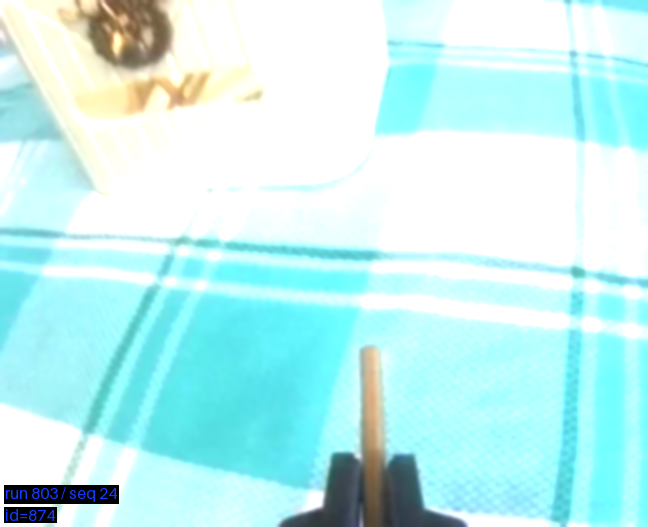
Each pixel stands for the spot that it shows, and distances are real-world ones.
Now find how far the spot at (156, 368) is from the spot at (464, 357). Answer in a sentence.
Measured in 3D, the distance from the spot at (464, 357) to the spot at (156, 368) is 115 millimetres.

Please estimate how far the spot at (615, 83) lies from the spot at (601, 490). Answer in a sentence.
Going straight from the spot at (615, 83) to the spot at (601, 490) covers 224 millimetres.

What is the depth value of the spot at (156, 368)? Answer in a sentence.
The spot at (156, 368) appears at a camera distance of 201 millimetres.

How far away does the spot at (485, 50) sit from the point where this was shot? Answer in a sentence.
From the viewpoint of this photo, the spot at (485, 50) is 300 millimetres away.

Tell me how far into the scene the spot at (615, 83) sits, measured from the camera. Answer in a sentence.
The camera's distance to the spot at (615, 83) comes out to 261 millimetres.

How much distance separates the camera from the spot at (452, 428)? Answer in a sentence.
The image puts the spot at (452, 428) at a depth of 164 millimetres.

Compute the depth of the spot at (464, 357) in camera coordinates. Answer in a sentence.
The distance between the lens and the spot at (464, 357) is 179 millimetres.

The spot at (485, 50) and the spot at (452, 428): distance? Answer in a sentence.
The distance of the spot at (485, 50) from the spot at (452, 428) is about 233 millimetres.

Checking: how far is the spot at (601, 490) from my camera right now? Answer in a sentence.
In this image, the depth of the spot at (601, 490) is roughly 139 millimetres.

